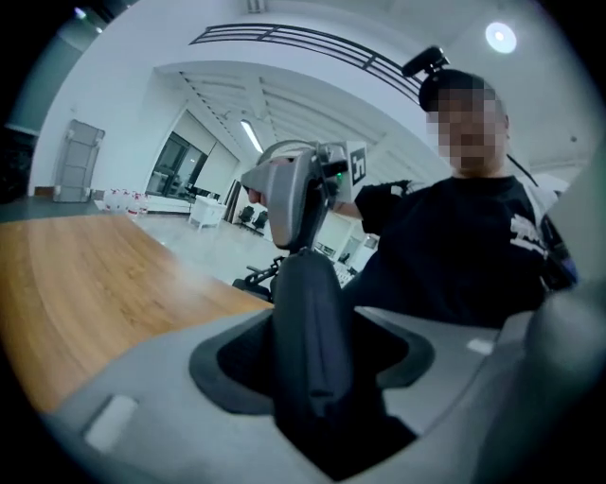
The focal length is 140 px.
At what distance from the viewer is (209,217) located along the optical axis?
3.131m

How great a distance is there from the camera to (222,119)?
232.2 centimetres

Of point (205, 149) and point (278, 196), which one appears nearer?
point (278, 196)

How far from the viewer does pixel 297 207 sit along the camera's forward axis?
119 millimetres

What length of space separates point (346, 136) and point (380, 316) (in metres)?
2.295

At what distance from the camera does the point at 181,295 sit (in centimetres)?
33.8

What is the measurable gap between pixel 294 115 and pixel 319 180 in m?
2.375

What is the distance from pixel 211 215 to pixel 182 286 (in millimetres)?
3550

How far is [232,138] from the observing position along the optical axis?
3.191 meters

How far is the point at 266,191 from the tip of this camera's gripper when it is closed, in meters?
0.108

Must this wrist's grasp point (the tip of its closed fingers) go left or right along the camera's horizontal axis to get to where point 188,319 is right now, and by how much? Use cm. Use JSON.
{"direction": "left", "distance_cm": 33.5}

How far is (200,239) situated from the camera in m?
2.636

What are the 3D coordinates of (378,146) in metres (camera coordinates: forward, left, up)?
(1.552, -0.872, 1.210)

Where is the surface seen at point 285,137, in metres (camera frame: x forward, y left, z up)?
(2.389, 0.482, 1.991)

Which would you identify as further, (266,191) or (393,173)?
(393,173)

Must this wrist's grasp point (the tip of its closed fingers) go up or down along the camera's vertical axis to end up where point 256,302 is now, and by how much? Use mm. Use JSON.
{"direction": "down", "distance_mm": 187}

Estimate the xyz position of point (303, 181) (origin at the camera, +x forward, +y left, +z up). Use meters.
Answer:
(0.123, 0.006, 0.053)

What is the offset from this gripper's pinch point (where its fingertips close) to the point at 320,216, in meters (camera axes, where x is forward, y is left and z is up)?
(0.064, -0.004, 0.084)

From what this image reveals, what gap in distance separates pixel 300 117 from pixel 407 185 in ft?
7.241

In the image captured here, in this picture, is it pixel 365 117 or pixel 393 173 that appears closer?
pixel 365 117

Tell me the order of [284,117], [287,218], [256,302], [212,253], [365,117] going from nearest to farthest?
[287,218] < [256,302] < [365,117] < [284,117] < [212,253]

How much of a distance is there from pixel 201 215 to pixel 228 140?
2226mm

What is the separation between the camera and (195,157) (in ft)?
9.318

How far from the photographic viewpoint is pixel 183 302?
32.3 cm

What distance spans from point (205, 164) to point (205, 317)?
458.1 centimetres

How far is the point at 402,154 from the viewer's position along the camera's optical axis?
1.434 meters

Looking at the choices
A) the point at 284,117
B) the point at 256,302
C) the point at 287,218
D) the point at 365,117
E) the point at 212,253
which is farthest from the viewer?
the point at 212,253
